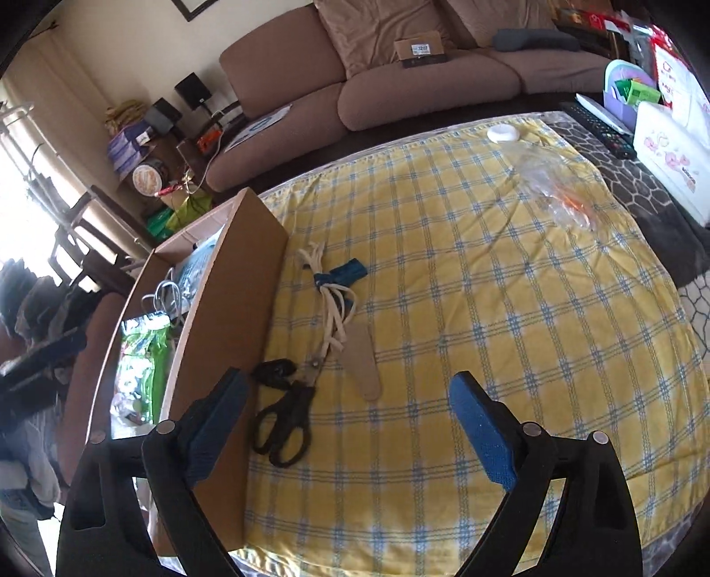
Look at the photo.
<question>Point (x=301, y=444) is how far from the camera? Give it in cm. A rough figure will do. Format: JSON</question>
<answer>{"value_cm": 19}</answer>
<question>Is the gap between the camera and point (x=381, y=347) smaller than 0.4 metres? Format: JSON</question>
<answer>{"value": true}</answer>
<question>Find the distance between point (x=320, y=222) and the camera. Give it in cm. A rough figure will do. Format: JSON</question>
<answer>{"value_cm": 35}</answer>
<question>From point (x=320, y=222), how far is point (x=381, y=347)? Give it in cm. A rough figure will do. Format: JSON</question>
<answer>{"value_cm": 20}</answer>
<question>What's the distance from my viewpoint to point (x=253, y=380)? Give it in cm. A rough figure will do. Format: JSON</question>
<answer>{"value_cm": 23}</answer>
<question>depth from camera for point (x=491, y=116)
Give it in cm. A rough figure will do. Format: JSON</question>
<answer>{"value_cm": 67}</answer>
